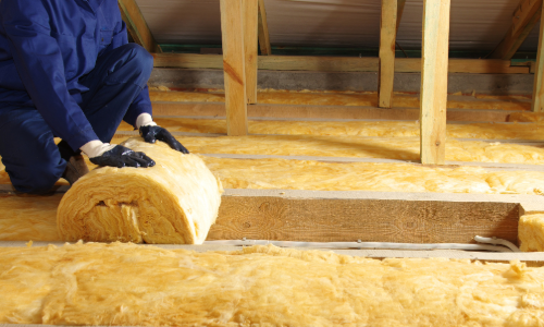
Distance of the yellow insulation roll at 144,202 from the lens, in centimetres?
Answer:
179.6 centimetres from the camera.
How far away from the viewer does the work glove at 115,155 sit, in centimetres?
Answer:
182.6 centimetres.
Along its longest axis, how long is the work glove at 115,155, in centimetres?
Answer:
Approximately 23.2 centimetres.
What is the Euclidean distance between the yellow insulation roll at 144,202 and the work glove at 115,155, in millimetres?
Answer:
The distance is about 174 millimetres.
